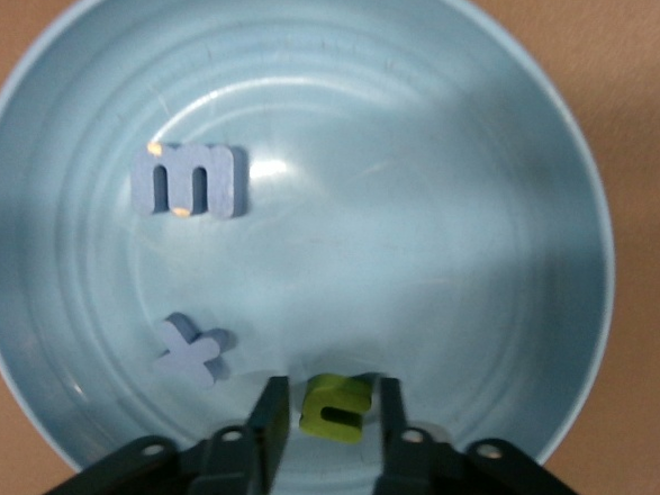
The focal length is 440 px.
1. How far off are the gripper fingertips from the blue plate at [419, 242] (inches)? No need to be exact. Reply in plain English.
Distance from the fingertips to the blue plate at [419, 242]: 3 inches.
